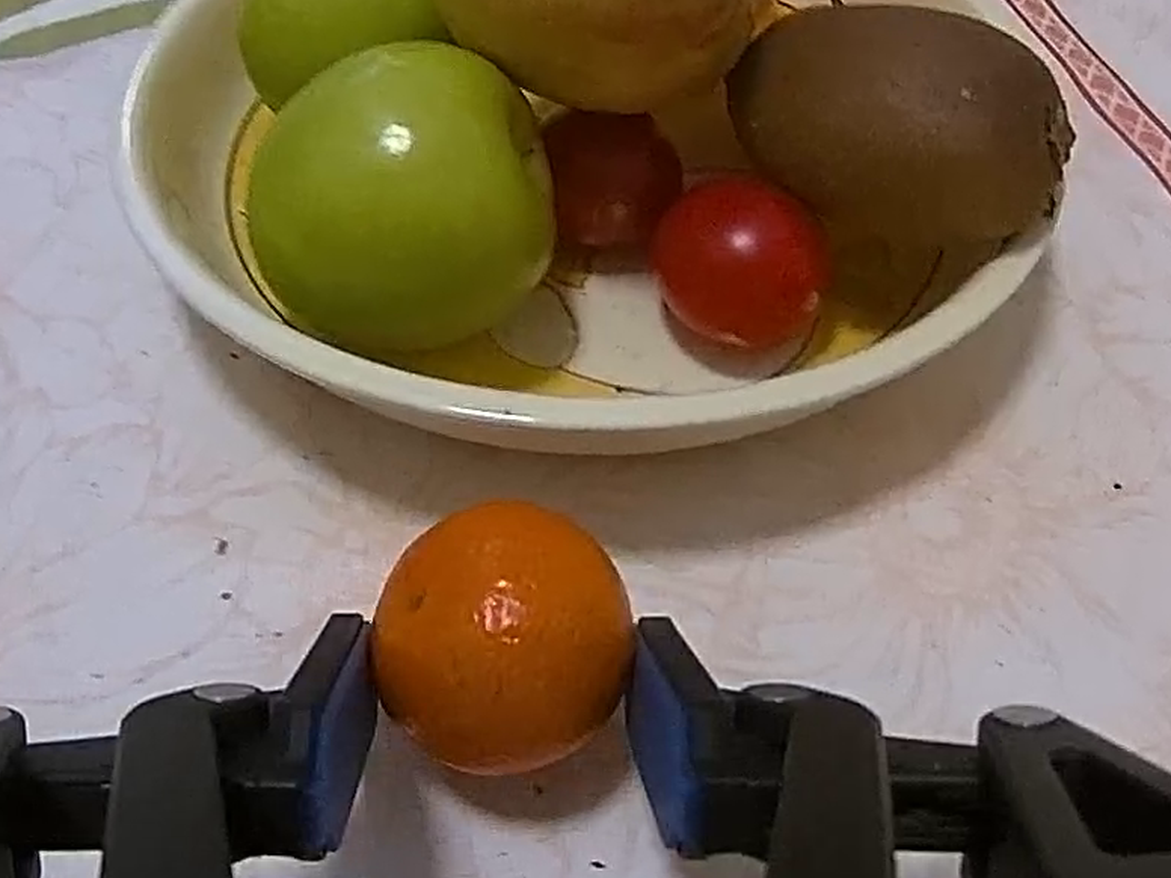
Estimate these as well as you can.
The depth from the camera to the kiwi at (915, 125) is 17.7 cm.
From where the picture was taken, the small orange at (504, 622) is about 12.7 cm away.
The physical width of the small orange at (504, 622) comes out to 3.2 cm.
